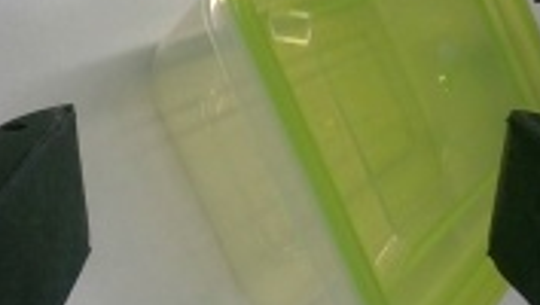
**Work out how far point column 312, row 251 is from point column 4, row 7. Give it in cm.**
9.1

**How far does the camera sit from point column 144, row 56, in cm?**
17.9

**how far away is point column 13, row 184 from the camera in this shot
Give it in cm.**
8.0

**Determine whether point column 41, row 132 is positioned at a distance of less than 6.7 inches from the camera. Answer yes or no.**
Yes.

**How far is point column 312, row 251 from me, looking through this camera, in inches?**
5.6

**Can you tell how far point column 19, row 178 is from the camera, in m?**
0.081

